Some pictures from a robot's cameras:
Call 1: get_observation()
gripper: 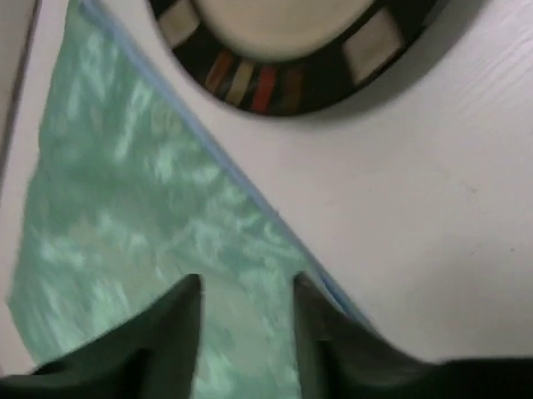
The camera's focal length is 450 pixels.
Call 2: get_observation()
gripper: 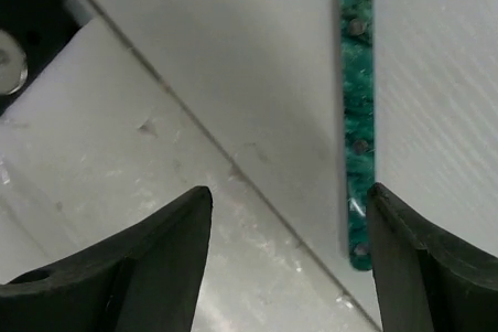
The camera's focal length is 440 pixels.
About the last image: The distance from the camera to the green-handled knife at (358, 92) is 16.7 cm.
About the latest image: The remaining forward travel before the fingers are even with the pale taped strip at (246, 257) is 0.6 cm.
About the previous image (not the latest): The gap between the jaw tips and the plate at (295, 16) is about 16.2 cm.
